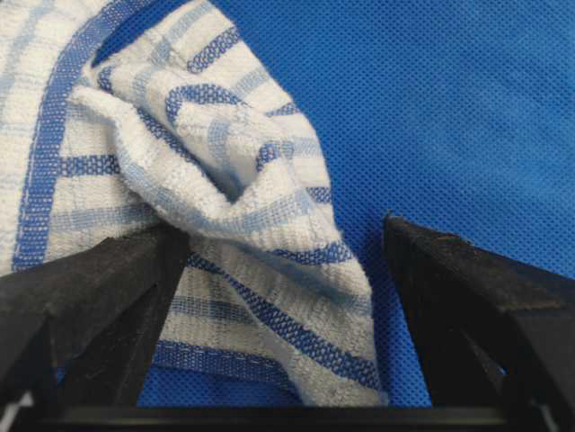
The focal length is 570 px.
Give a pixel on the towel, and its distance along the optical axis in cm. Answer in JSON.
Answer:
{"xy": [224, 181], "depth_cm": 14.0}

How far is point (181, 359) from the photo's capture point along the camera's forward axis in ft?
0.509

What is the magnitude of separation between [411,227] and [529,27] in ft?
0.199

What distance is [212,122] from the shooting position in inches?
4.63

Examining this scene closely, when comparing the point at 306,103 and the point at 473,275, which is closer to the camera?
the point at 473,275

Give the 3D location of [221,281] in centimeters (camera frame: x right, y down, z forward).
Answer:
(-1.5, 1.9, 15.7)

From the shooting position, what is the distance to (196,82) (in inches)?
4.83

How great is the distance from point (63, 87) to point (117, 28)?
26mm

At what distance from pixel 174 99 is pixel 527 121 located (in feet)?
0.290

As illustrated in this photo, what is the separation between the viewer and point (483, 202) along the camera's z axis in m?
0.143

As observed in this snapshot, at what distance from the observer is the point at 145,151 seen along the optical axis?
0.127 metres

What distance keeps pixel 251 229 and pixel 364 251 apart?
3.3 centimetres

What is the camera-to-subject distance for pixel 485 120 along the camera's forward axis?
0.145 metres

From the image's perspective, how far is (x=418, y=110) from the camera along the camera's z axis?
0.146m

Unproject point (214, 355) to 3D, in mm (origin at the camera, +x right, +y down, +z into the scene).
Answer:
(-15, 34, 138)

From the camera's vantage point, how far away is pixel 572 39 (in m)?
0.146
